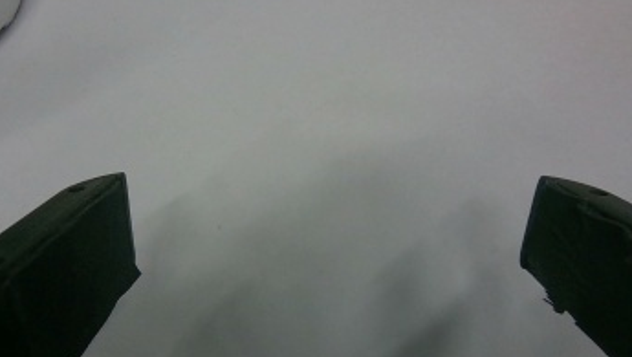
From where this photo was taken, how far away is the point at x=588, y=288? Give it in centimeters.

7.6 centimeters

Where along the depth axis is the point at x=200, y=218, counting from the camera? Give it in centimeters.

13.4 centimeters

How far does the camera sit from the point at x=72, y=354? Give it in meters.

0.065 meters

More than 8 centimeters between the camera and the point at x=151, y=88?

yep

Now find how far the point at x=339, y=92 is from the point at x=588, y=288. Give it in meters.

0.110 meters

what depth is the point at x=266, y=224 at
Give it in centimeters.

13.3 centimeters

